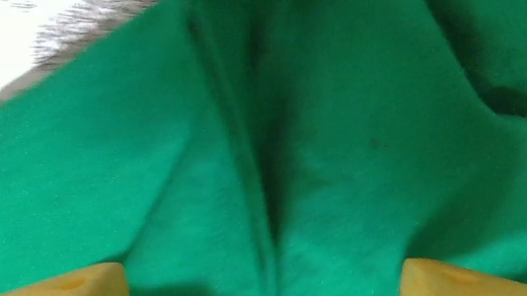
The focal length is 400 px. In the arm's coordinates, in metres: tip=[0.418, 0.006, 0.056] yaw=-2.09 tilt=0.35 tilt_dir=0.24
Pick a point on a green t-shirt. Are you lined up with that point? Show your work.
Green t-shirt: pixel (352, 100)
Where the gripper would land: (284, 232)
Offset right in the picture ~ 0.019 m
Offset up in the picture ~ 0.039 m
Picture right, in the arm's axes = (cos(yaw), sin(yaw)) = (cos(-2.09), sin(-2.09)) = (-0.496, -0.868)
Picture up, in the arm's axes = (-sin(yaw), cos(yaw)) = (0.868, -0.496)
Move = offset right * picture right + offset up * picture up = 0.019 * (-0.496, -0.868) + 0.039 * (0.868, -0.496) = (0.024, -0.036) m
New position = tip + move = (0.418, 0.006) + (0.024, -0.036) = (0.442, -0.030) m
Distance to move = sqrt(0.024**2 + (-0.036)**2) = 0.043 m
Lined up (within 0.02 m)? 0.043 >= 0.02, so no
